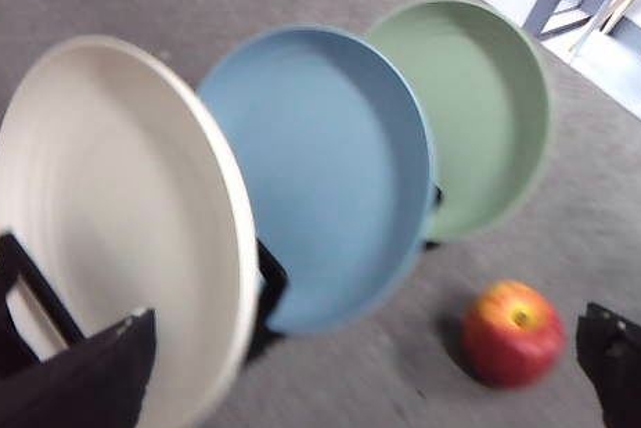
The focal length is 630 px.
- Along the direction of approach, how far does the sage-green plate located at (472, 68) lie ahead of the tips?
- roughly 42.8 cm
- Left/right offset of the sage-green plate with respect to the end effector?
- right: 8.8 cm
